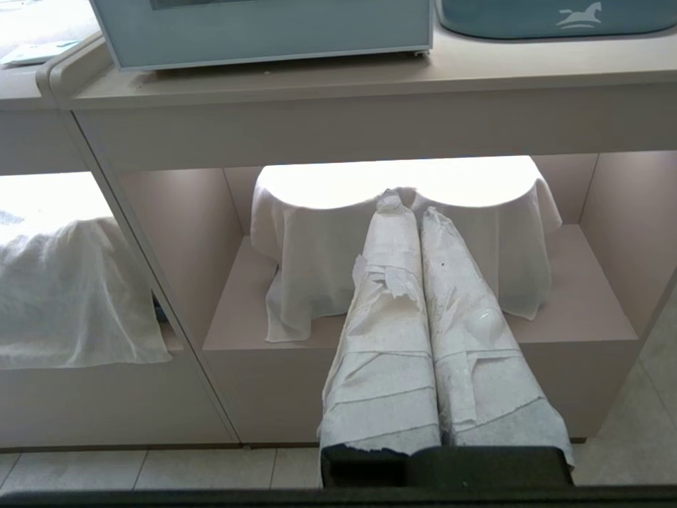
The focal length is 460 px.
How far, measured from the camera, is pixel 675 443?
1.029 m

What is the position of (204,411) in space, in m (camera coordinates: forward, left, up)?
(1.042, 0.296, -0.350)

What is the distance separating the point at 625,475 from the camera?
3.226ft

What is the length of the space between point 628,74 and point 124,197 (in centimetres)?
66.7

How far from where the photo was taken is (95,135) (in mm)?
604

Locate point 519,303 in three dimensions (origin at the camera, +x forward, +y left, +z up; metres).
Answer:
(0.835, -0.340, -0.092)

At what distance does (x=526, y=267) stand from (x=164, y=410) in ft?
2.727

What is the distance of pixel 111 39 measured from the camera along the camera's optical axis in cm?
55.1

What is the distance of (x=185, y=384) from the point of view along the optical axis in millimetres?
976

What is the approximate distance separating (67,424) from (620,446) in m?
1.314

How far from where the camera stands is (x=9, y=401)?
1.061 metres

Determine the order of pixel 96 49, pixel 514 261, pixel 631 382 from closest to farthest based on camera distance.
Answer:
pixel 96 49
pixel 514 261
pixel 631 382

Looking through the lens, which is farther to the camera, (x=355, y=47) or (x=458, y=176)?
(x=458, y=176)

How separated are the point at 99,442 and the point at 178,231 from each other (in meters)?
0.677

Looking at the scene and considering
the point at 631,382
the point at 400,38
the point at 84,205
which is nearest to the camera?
the point at 400,38

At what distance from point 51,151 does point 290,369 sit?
0.543 m

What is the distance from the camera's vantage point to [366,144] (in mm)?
577

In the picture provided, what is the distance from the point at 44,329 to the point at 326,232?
1.962 ft

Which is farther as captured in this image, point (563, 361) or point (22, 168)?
point (563, 361)

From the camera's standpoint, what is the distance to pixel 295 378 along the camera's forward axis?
938 millimetres

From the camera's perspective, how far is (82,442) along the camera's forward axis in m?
1.177

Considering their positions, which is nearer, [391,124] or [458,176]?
[391,124]

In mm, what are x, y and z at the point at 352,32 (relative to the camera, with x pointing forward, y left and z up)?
(533, -17, 258)
